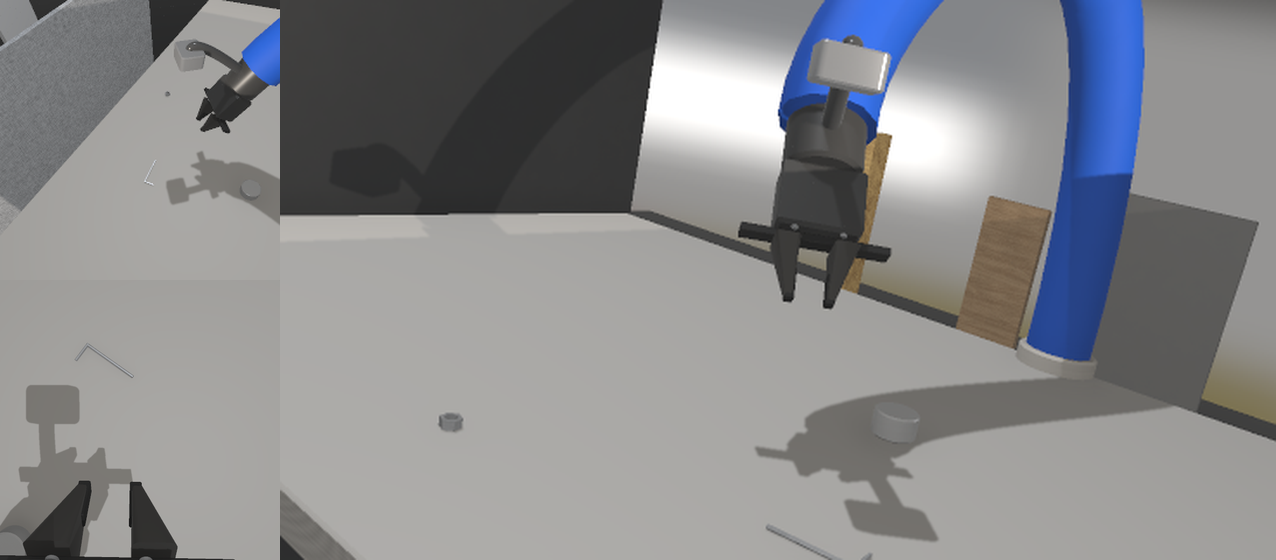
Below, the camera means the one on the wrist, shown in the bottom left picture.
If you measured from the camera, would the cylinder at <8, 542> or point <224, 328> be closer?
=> Between the cylinder at <8, 542> and point <224, 328>, the one that comes first in depth is the cylinder at <8, 542>.
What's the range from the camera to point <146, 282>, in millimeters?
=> Point <146, 282> appears at a camera distance of 267 millimeters.
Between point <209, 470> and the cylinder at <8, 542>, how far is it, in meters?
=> The direct distance between the cylinder at <8, 542> and point <209, 470> works out to 0.20 meters.
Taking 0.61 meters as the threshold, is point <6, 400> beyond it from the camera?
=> no
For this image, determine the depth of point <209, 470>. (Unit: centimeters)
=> Along the camera's viewing axis, point <209, 470> is 26 centimeters out.
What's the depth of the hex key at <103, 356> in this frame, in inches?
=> Looking through the camera, the hex key at <103, 356> is about 10 inches away.
